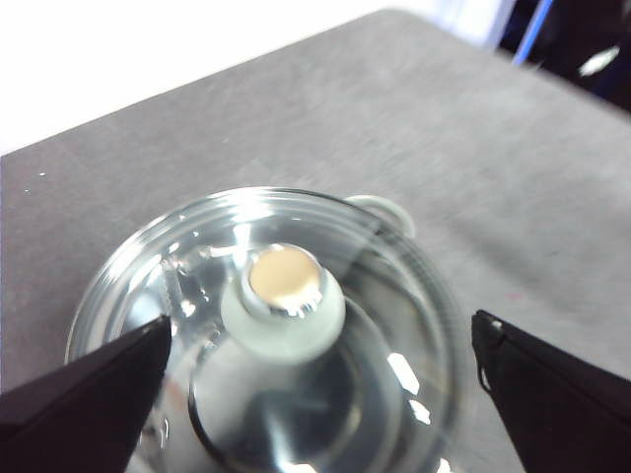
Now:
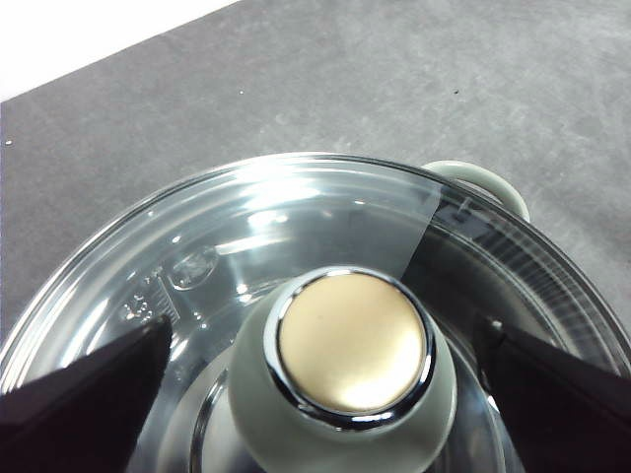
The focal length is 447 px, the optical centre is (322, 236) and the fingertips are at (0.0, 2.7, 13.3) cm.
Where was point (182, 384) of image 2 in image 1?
[192, 337]
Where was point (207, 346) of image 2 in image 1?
[206, 313]
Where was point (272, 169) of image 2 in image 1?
[247, 197]
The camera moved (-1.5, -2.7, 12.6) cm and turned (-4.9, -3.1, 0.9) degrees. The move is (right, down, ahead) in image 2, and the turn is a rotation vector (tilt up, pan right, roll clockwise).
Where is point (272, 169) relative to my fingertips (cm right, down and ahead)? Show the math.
In image 1: (247, 197)
Lens distortion: small
Without the rotation = (247, 197) rotated by (4.9, 3.1, -0.9) degrees = (270, 160)
Disparity in y = 160 - 169 = -9 px, too small to triangulate
Depth by eye ≈ 22.9 cm
Right of the camera = (x - centre x) · depth / focal length = (272 - 322) · 22.9 / 447 = -2.6 cm
Down from the camera = (y - centre y) · depth / focal length = (169 - 236) · 22.9 / 447 = -3.4 cm
Offset = (right, down, depth) - fingertips = (-2.6, -3.4, 22.9) - (0.0, 2.7, 13.3) = (-2.6, -6.1, 9.6) cm
If I closed now, would that point be between the fingertips? no
